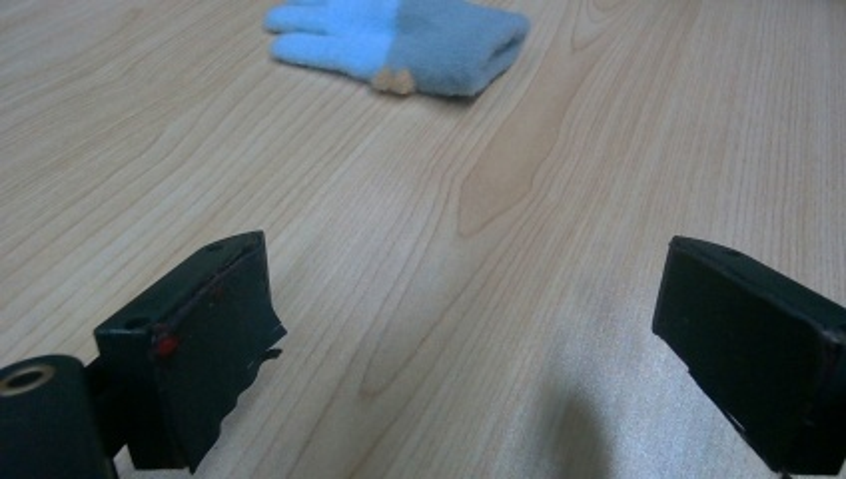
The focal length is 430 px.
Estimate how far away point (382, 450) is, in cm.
10.5
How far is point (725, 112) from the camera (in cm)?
18.3
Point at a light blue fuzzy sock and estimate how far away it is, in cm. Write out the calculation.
Position in the image: (433, 46)
Edges: (272, 47), (519, 47)
Size in the image = 519 − 272 = 247 px
Actual size ≈ 11.7 cm
Distance from the camera = focal length × actual size ÷ size in the image = 430 × 11.7 ÷ 247 = 20.4 cm
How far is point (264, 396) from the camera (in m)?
0.112
